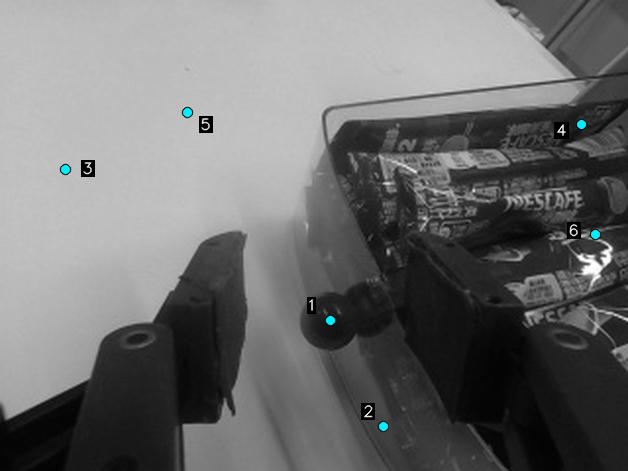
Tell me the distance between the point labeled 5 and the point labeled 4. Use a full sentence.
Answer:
The point labeled 5 and the point labeled 4 sit about 18 centimetres from each other.
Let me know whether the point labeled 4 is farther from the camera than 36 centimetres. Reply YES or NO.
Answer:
NO
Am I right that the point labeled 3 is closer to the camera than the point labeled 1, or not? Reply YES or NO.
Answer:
NO
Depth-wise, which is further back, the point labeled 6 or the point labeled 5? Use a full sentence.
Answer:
Of the pair the point labeled 6 and the point labeled 5, the one farther out is the point labeled 5.
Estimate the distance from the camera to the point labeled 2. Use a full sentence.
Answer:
Looking through the camera, the point labeled 2 is about 14 centimetres away.
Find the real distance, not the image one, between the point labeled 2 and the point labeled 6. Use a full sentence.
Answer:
Between the point labeled 2 and the point labeled 6, the distance is 10 centimetres.
